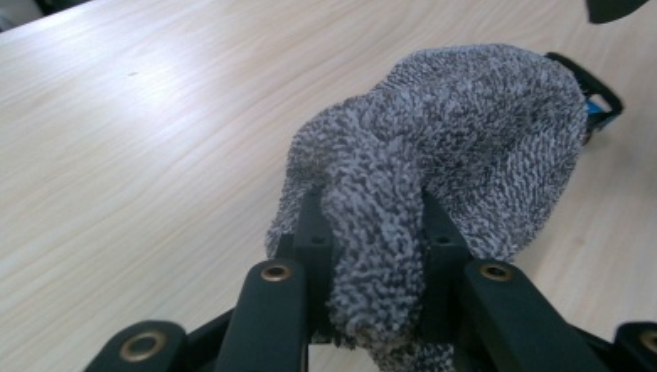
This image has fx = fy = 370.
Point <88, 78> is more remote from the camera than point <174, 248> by 8cm.
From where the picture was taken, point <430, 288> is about 8cm away.
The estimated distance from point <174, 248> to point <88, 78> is 17cm.
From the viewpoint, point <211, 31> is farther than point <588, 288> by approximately 14cm.
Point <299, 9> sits 35cm from the camera.
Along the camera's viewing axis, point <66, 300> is 18cm out.
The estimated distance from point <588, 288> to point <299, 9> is 32cm.
